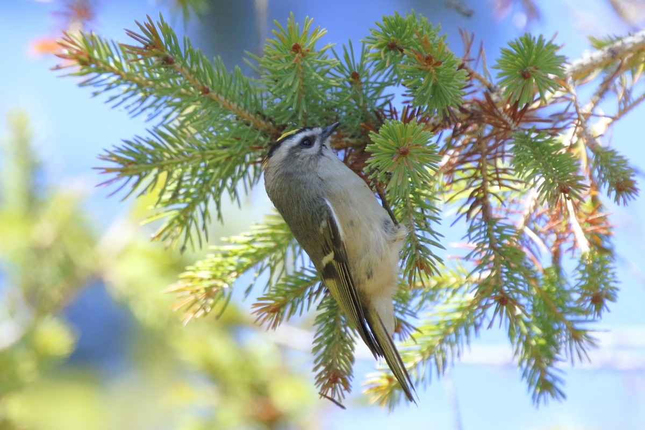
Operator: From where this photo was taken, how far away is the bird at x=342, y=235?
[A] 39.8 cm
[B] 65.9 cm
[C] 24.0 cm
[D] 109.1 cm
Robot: C
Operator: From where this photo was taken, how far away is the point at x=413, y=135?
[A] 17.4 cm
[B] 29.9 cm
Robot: A
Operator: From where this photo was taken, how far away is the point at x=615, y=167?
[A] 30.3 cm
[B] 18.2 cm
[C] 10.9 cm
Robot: B
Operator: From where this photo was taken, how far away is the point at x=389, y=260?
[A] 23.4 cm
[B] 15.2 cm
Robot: A
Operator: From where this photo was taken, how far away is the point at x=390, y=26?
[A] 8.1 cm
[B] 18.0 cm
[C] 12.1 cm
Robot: B
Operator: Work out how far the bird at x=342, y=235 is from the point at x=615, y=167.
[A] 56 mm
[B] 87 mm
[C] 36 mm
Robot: B
